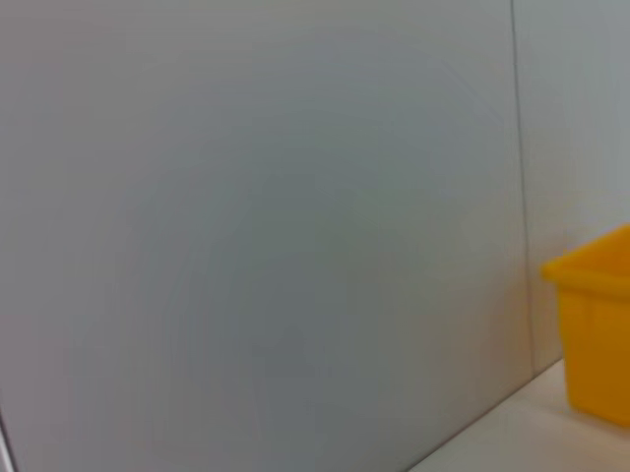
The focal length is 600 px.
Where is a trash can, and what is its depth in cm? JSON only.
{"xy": [589, 275], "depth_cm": 41.6}
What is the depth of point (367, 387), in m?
0.395
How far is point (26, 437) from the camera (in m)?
0.262
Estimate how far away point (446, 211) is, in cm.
42.5
